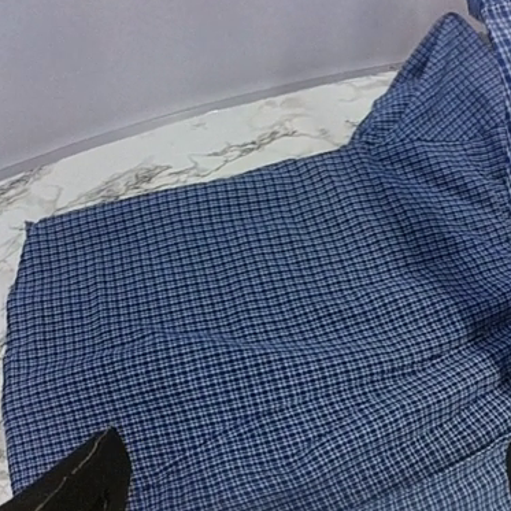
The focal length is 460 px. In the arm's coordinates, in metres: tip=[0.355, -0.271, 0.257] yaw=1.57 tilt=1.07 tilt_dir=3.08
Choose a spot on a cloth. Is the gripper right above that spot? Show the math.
Cloth: pixel (315, 341)
Going straight down, the gripper lands at: (288, 499)
Offset right in the picture ≈ 0.022 m
Offset up in the picture ≈ 0.125 m
Picture right, in the arm's axes = (cos(yaw), sin(yaw)) = (cos(1.57), sin(1.57)) = (0.001, 1.000)
Picture up, in the arm's axes = (-sin(yaw), cos(yaw)) = (-1.000, 0.001)
Move = offset right × picture right + offset up × picture up = 0.022 × (0.001, 1.000) + 0.125 × (-1.000, 0.001) = (-0.125, 0.022) m
New position = tip + move = (0.355, -0.271) + (-0.125, 0.022) = (0.230, -0.249) m
Length of the move = √((-0.125)² + 0.022²) = 0.127 m
Lined up (within 0.02 m)? 0.127 ≥ 0.02, so no
